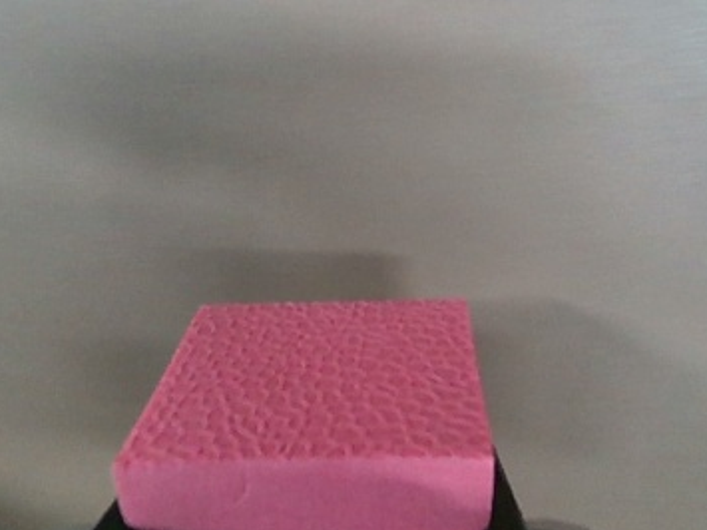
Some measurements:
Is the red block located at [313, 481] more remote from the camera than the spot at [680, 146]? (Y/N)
N
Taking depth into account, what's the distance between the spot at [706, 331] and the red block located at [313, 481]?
13.0 cm
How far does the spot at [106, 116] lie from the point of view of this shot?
21.9 cm
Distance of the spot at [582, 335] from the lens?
21.0 cm
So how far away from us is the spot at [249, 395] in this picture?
13.7 cm
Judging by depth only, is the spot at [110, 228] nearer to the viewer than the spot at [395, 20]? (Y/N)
N
